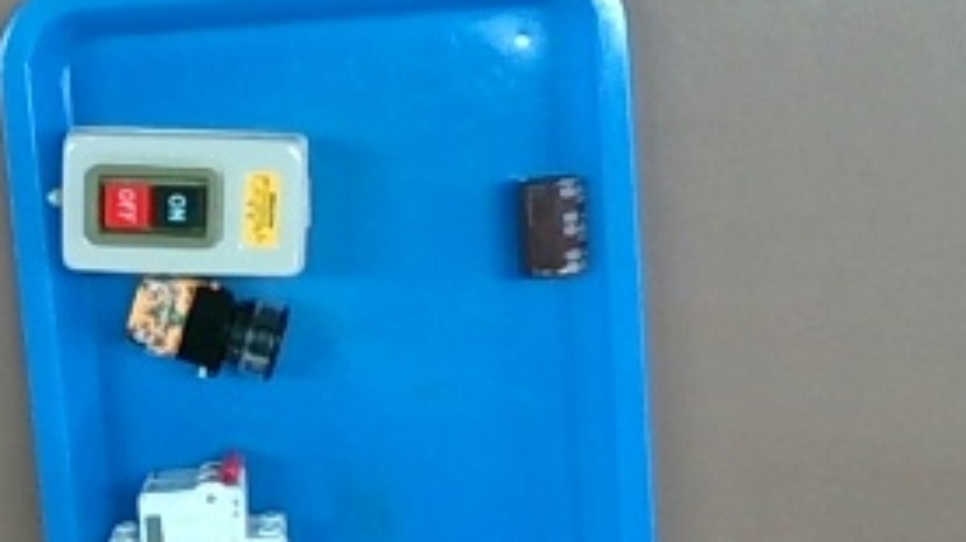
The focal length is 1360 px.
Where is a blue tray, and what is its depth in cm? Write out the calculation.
Position in the image: (446, 431)
Edge pixels: (28, 364), (643, 316)
Apparent size = √((643 - 28)² + (364 - 316)²) = 617 px
True size ≈ 26.2 cm
Depth = focal length · true size / apparent size = 1360 · 26.2 / 617 = 57.8 cm
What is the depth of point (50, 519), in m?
0.583
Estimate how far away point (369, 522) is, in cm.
61.7
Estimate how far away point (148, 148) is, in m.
0.543
